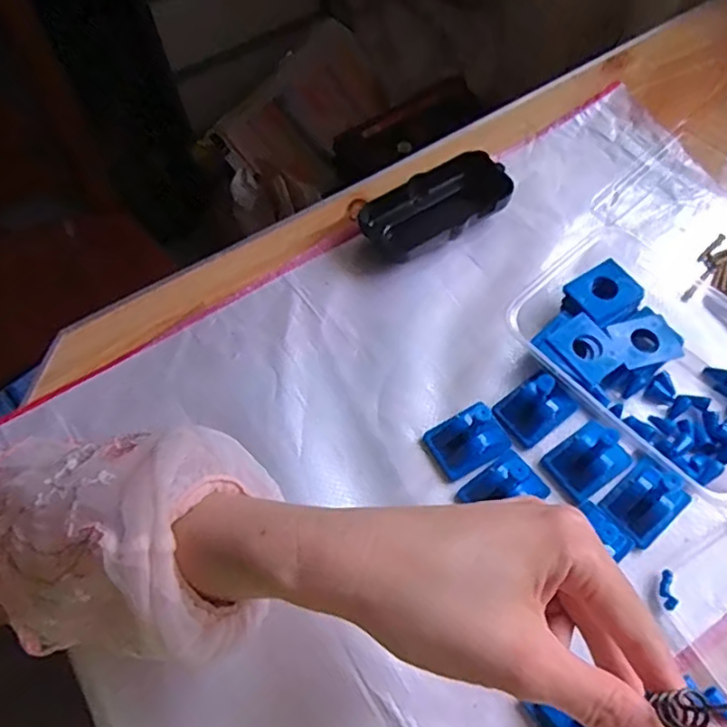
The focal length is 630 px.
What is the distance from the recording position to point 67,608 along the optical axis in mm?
250

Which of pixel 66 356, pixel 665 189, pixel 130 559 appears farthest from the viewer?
pixel 665 189

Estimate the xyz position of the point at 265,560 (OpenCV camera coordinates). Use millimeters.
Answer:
(-35, 70, 225)

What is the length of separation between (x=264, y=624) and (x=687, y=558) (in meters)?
0.23

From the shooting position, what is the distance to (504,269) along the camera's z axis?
44.8 centimetres

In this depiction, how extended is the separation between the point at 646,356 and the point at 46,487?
0.34m

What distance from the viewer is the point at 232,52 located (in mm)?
1107

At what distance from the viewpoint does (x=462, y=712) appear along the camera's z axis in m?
0.31

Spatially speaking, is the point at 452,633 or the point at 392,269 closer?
the point at 452,633

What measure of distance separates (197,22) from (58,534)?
102.4 cm

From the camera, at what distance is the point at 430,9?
1.07 meters

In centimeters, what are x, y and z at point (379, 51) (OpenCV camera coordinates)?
(2.9, -56.8, 114.7)

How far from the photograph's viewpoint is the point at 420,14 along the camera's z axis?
1.08 metres

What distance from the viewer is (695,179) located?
47.6cm

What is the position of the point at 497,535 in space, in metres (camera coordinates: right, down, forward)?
(0.047, 0.060, 0.220)

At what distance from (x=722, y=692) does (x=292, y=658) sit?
0.22 m

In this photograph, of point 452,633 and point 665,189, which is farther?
point 665,189

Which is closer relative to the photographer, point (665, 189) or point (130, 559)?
point (130, 559)

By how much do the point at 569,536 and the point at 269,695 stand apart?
182mm

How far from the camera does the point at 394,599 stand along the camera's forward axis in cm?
20.9

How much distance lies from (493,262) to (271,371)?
6.90 inches

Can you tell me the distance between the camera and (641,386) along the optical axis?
0.39m

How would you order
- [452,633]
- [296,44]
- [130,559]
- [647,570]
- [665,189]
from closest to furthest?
[452,633]
[130,559]
[647,570]
[665,189]
[296,44]
